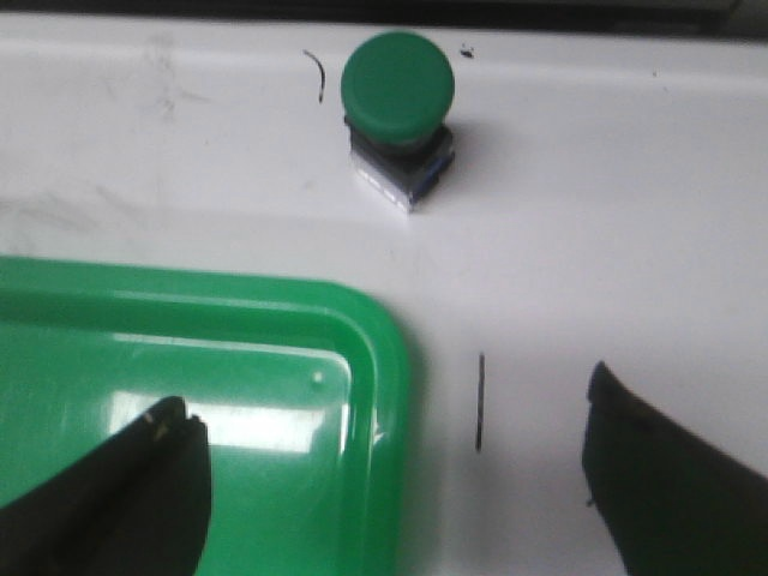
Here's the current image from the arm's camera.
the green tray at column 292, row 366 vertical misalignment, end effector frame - 55 mm down
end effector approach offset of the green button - 115 mm
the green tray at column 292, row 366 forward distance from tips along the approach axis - 124 mm
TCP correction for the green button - 2 mm right / 63 mm up
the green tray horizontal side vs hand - Left
